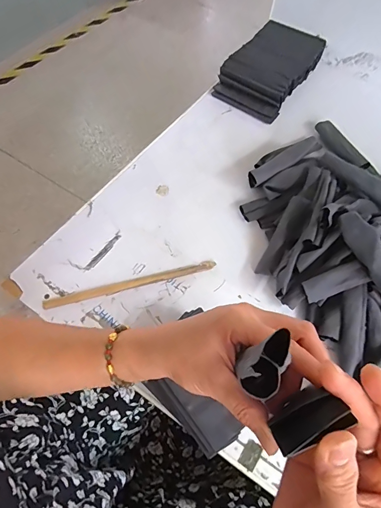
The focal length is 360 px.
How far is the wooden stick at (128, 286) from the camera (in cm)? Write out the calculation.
Endpoints: (42, 305), (215, 264)
Real span: about 27.9 cm
Apparent span = sqrt((215 - 42)^2 + (305 - 264)^2) = 178 px
Distance = focal length * real span / apparent span = 360 * 27.9 / 178 = 56.4 cm
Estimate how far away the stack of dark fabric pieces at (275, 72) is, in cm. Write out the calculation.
Endpoints: (297, 29), (235, 108)
Real span: about 22.7 cm
Apparent span = sqrt((297 - 235)^2 + (108 - 29)^2) = 100 px
Distance = focal length * real span / apparent span = 360 * 22.7 / 100 = 81.7 cm
